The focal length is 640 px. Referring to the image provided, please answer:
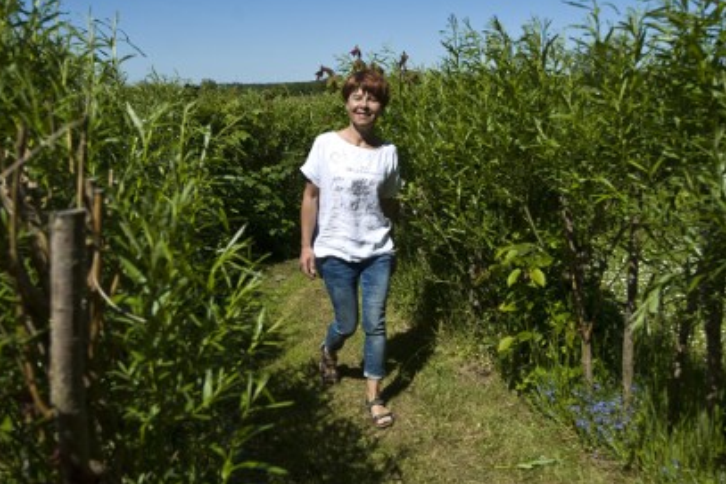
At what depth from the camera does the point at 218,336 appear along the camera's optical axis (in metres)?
2.01

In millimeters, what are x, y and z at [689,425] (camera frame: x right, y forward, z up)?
(1629, 3101, -916)

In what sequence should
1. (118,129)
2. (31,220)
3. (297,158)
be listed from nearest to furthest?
(31,220) < (118,129) < (297,158)

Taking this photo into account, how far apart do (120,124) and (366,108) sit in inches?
54.5

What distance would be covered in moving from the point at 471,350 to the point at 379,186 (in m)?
1.69

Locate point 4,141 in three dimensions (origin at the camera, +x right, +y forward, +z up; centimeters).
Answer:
(-115, 212, 32)

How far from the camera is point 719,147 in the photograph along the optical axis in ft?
8.32

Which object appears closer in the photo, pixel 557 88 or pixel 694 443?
pixel 694 443

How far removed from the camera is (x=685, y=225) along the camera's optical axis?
8.49 feet

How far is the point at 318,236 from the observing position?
394cm

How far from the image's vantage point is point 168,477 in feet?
6.55

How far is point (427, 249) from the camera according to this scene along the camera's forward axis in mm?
6085

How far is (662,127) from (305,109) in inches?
304

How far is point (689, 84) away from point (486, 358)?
8.23ft

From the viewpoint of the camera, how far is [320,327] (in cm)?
585

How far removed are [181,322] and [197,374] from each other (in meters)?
0.17

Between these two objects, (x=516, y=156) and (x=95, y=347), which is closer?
(x=95, y=347)

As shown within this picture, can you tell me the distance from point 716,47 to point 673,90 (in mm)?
262

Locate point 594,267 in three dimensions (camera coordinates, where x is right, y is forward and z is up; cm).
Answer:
(149, 410, -16)

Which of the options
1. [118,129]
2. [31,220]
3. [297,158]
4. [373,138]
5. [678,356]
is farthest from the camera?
[297,158]

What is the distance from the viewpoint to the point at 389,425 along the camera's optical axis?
391cm

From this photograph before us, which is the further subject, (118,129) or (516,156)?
(516,156)

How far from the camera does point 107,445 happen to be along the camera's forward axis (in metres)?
1.93
